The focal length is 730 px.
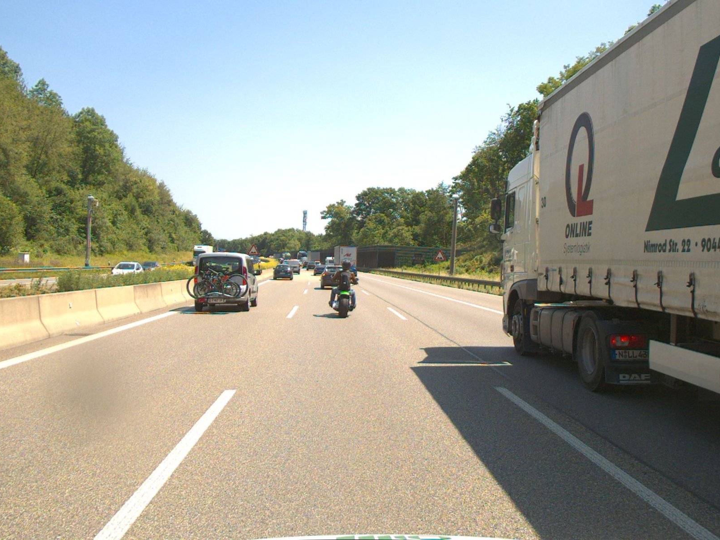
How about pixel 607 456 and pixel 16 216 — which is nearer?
pixel 607 456

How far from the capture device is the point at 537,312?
11.9 meters

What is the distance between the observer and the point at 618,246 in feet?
27.8

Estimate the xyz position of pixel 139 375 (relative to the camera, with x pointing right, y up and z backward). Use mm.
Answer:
(-3010, -1378, -9908)

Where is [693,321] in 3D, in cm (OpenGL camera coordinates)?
(358, -52, -782)

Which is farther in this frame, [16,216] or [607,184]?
[16,216]

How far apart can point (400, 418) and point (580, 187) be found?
431 centimetres

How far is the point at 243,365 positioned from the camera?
10977mm

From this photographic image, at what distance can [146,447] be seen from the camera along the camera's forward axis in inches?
238

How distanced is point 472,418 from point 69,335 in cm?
1062

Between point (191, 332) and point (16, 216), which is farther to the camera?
point (16, 216)

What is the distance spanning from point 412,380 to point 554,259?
2852mm

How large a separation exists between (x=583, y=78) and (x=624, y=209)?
221 centimetres

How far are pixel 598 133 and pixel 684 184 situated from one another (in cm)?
244

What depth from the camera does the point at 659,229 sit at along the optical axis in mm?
7415

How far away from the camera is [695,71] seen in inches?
264

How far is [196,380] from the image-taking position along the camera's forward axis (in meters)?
9.59

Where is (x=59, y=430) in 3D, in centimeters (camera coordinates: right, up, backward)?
(-276, -140, -666)

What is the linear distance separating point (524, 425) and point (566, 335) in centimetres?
372

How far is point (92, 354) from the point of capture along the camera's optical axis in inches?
478

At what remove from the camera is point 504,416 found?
7.57m

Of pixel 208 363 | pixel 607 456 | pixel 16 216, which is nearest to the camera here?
pixel 607 456

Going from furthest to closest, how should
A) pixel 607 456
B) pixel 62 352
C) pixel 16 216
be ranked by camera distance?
pixel 16 216, pixel 62 352, pixel 607 456
